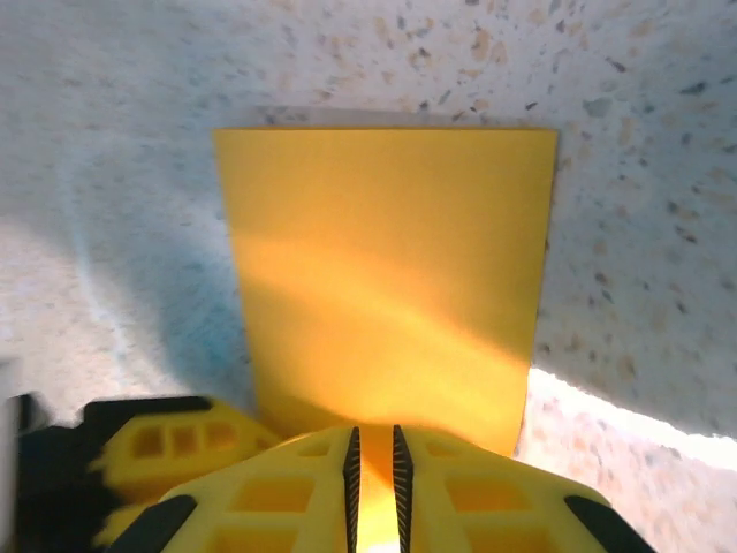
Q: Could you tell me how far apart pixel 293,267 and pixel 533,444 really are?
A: 8.2 centimetres
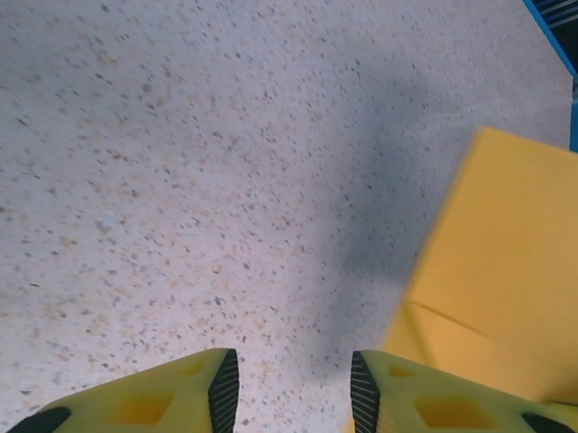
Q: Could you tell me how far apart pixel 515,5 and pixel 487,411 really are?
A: 60.6 centimetres
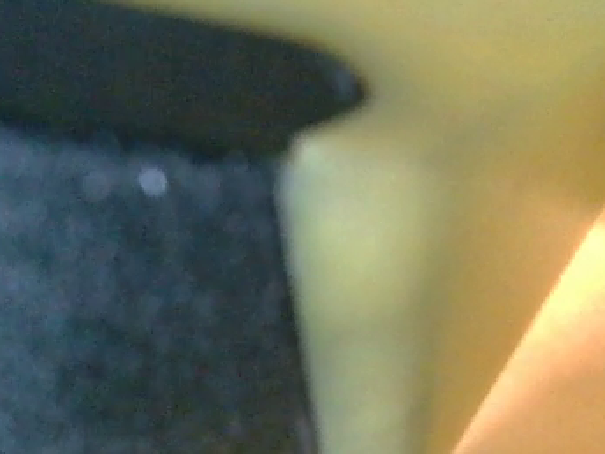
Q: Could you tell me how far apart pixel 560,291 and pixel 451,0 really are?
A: 4.5 centimetres
